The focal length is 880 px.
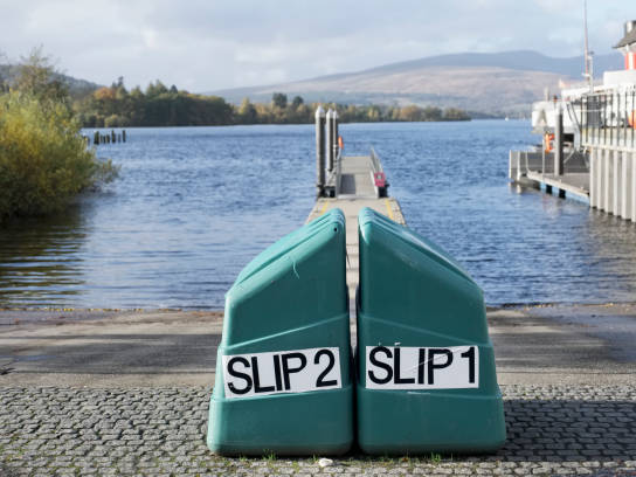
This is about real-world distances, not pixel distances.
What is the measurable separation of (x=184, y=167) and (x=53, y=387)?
66.1m

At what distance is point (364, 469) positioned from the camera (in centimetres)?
553

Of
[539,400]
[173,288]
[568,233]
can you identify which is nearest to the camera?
[539,400]

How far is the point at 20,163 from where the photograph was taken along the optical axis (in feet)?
105

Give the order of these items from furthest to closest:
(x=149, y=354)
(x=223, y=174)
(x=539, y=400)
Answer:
1. (x=223, y=174)
2. (x=149, y=354)
3. (x=539, y=400)

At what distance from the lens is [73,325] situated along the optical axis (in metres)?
11.2

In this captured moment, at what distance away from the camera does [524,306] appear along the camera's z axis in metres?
13.8

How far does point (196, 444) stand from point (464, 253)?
1873 centimetres

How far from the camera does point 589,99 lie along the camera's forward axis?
32.9 m

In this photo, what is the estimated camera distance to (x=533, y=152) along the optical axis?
5034cm

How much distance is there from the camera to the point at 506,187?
4858 centimetres

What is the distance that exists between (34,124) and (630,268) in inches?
912

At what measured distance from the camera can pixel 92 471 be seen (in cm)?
549

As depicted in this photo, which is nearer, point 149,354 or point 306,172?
point 149,354

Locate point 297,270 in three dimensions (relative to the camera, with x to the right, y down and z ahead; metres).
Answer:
(-0.13, 0.21, 5.75)

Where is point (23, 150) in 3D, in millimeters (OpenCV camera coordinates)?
(-10699, -3212, 32239)

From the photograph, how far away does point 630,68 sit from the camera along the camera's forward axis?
5008 centimetres

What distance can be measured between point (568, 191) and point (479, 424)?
115 feet

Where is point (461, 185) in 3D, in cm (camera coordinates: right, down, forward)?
(833, -310, 5121)

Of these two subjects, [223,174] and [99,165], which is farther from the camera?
[223,174]

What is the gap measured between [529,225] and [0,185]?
18688 mm

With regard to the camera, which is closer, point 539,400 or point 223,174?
point 539,400

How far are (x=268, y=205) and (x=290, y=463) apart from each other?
33625mm
